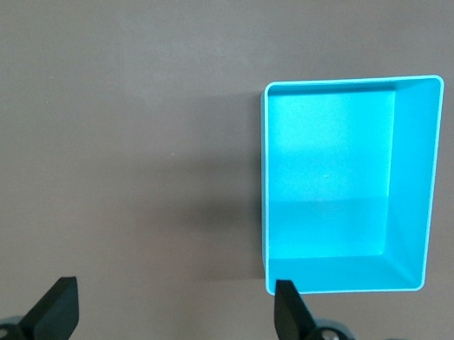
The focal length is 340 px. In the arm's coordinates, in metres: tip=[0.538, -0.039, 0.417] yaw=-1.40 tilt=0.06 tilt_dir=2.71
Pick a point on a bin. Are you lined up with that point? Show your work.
Bin: at (266, 182)
Going straight down, the gripper lands at: (201, 160)
Error right in the picture ≈ 0.095 m
Error up in the picture ≈ -0.019 m
Picture right, in the arm's axes = (cos(yaw), sin(yaw)) = (cos(-1.40), sin(-1.40)) = (0.170, -0.985)
Picture up, in the arm's axes = (-sin(yaw), cos(yaw)) = (0.985, 0.170)
Move = error right × picture right + error up × picture up = 0.095 × (0.170, -0.985) + (-0.019) × (0.985, 0.170) = (-0.003, -0.097) m
Goal = tip + move = (0.538, -0.039) + (-0.003, -0.097) = (0.535, -0.136) m
Distance to move = √((-0.003)² + (-0.097)²) = 0.097 m
Lined up (within 0.02 m)? 0.097 ≥ 0.02, so no
